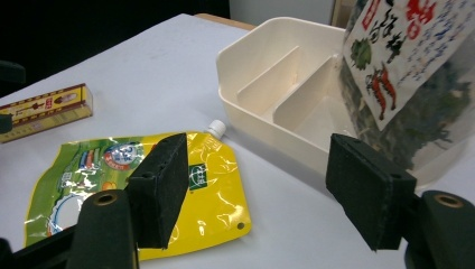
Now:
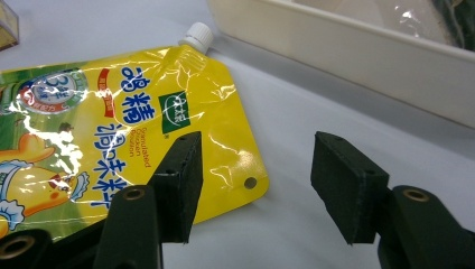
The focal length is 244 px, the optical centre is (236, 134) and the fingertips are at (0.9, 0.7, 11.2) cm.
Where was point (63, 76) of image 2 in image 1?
[130, 147]
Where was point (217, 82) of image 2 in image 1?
[226, 159]
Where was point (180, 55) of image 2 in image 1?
[204, 140]
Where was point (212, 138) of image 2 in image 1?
[220, 196]
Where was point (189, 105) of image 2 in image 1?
[207, 173]
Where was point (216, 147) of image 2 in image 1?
[222, 202]
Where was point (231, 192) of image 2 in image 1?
[229, 230]
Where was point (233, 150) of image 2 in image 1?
[232, 205]
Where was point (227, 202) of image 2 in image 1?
[226, 236]
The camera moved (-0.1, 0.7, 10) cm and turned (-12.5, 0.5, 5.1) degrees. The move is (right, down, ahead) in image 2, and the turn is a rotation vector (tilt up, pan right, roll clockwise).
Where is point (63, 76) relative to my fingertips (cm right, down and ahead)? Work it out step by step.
Same point in image 1: (130, 147)
Lens distortion: small
Corrected for the turn = (130, 147) rotated by (12.5, -0.5, -5.1) degrees = (126, 103)
Disparity in x = 126 − 63 = 63 px
Pixels from centre = 126 − 236 = -110 px
Depth = (focal length × move right − pixels from centre × move ahead) ÷ disparity = (244 × (-0.1) − (-110) × 10) ÷ 63 = (-24.4 − (-1100)) ÷ 63 = 1075.6 ÷ 63 = 17.1 cm
Right of the camera ≈ -12.3 cm
Down from the camera ≈ -4.1 cm
From the fingertips = (right, down, depth) − fingertips = (-12.3, -4.1, 17.1) − (0.9, 0.7, 11.2) = (-13.2, -4.8, 5.9) cm
If I closed now, would that point be between the fingertips? no
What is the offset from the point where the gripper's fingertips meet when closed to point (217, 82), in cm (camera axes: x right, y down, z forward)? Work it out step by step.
Same point in image 1: (226, 159)
Lens distortion: small
Corrected for the turn = (226, 159) rotated by (12.5, -0.5, -5.1) degrees = (224, 107)
Disparity in y = 107 − 82 = 25 px
Pixels from centre = 107 − 134 = -27 px
Depth = (focal length × move down − pixels from centre × move ahead) ÷ disparity = (244 × 0.7 − (-27) × 10) ÷ 25 = (170.8 − (-270)) ÷ 25 = 440.8 ÷ 25 = 17.6 cm
Right of the camera = (x − centre x) × depth ÷ focal length = (217 − 236) × 17.6 ÷ 244 = -1.4 cm
Down from the camera = (y − centre y) × depth ÷ focal length = (82 − 134) × 17.6 ÷ 244 = -3.8 cm
From the fingertips = (right, down, depth) − fingertips = (-1.4, -3.8, 17.6) − (0.9, 0.7, 11.2) = (-2.3, -4.5, 6.4) cm
If I closed now, would that point be between the fingertips? no
